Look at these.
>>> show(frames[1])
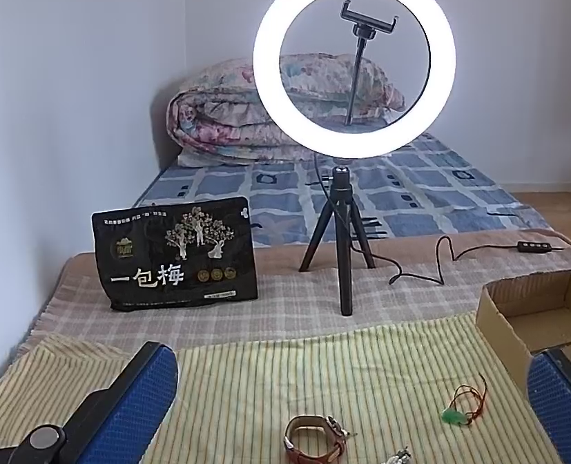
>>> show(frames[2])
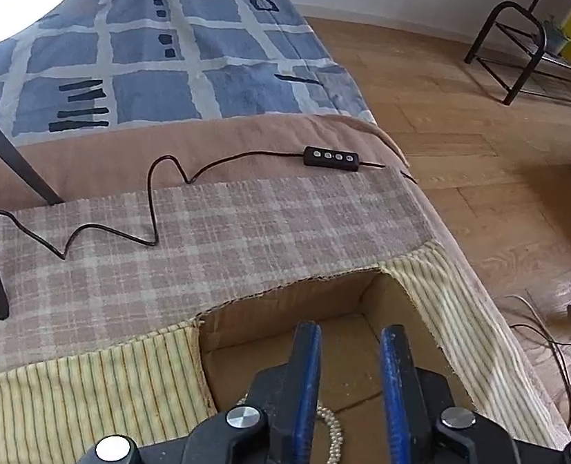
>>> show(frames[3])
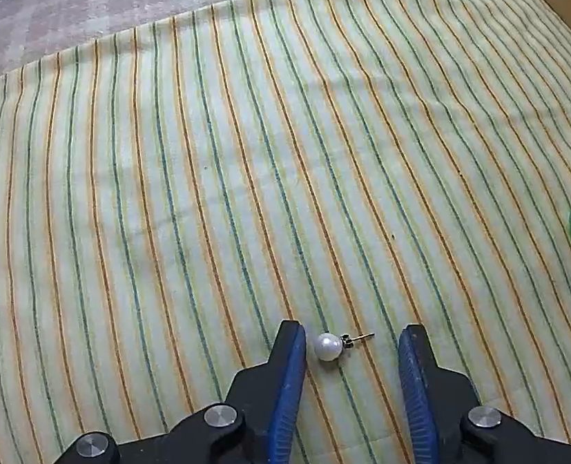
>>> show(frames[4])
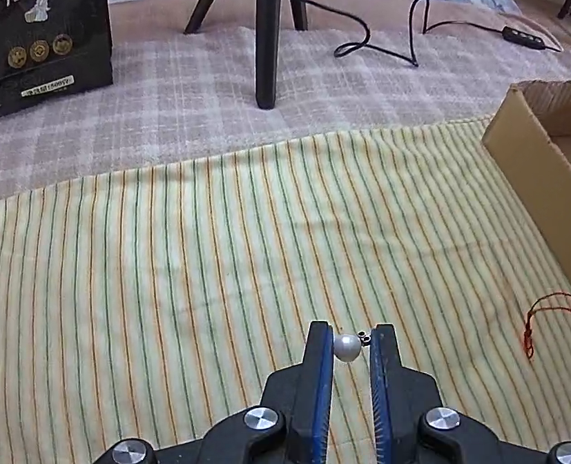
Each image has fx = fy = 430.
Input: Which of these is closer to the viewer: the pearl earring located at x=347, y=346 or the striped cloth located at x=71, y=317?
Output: the pearl earring
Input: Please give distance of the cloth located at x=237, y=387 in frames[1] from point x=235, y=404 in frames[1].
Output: around 0.026 m
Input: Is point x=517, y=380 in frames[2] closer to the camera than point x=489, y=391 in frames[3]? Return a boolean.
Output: false
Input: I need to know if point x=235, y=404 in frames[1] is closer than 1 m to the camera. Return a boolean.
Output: true
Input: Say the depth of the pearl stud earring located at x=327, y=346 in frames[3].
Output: around 0.117 m
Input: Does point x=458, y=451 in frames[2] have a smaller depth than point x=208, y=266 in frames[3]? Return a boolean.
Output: true
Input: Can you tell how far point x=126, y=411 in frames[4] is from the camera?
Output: around 0.182 m
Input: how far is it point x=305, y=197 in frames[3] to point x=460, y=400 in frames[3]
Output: around 0.082 m
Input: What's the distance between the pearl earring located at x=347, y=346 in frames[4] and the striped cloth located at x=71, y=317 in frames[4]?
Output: around 0.160 m
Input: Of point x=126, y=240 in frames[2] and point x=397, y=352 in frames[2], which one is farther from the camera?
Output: point x=126, y=240 in frames[2]
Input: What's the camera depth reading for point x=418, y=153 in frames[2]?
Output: around 1.120 m
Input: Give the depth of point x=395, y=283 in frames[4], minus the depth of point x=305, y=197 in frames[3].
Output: 0.098 m
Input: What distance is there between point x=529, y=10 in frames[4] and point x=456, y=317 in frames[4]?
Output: around 1.826 m
